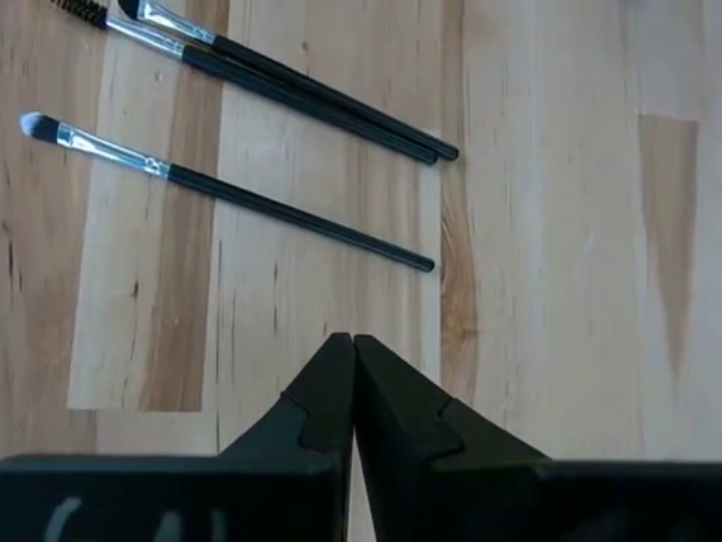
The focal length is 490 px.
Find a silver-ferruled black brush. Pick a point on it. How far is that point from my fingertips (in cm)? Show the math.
Where the fingertips would meet: pixel (360, 360), depth ≈ 11.0 cm
Silver-ferruled black brush: pixel (42, 128), depth ≈ 16.8 cm
Forward = object depth − fingertip depth = 16.8 − 11.0 = 5.8 cm
Right of the fingertips ≈ -10.5 cm
Down from the fingertips ≈ -7.0 cm
Straight-line distance = √(forward² + right² + down²) = √(5.8² + (-10.5)² + (-7.0)²) = 13.9 cm
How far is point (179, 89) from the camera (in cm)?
18.1
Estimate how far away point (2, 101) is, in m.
0.170
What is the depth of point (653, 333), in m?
0.202
